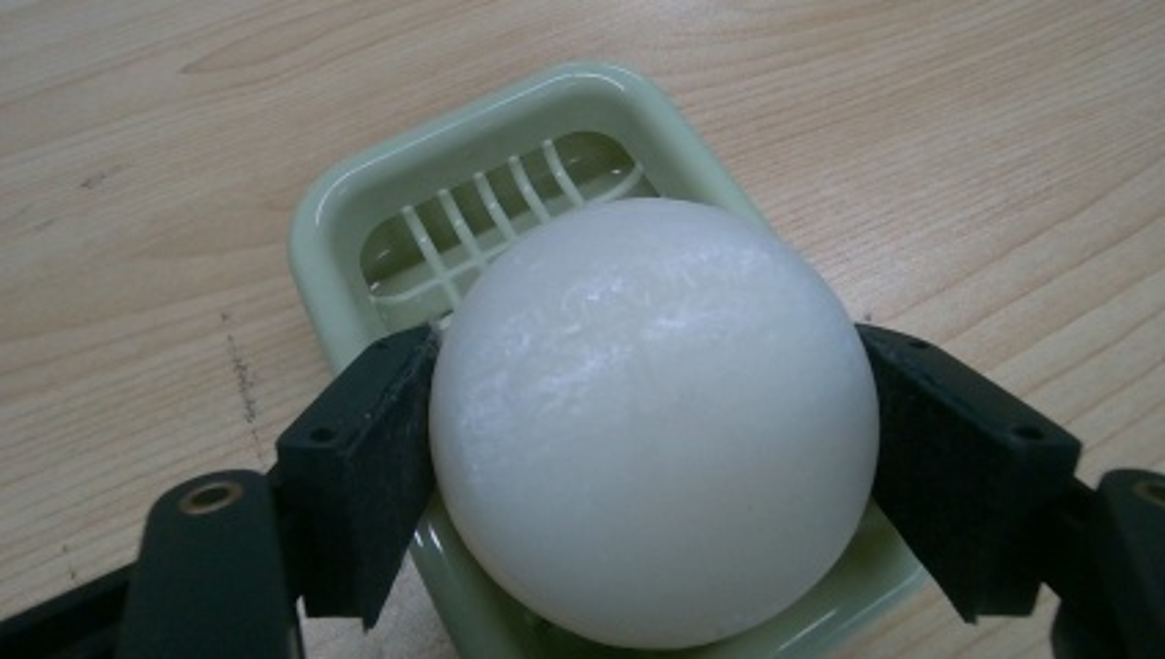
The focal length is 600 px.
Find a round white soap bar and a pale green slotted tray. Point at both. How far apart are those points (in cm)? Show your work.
Round white soap bar: at (652, 413), depth ~ 7.0 cm
Pale green slotted tray: at (575, 141), depth ~ 13.8 cm
Difference across the image ~ 5.4 cm
Depth difference = 13.8 - 7.0 = 6.8 cm
Straight-line distance = sqrt(difference across the image**2 + depth difference**2) = sqrt(5.4**2 + 6.8**2) = 8.7 cm
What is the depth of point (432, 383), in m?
0.083
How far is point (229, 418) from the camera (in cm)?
13.7
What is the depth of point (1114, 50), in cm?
17.3
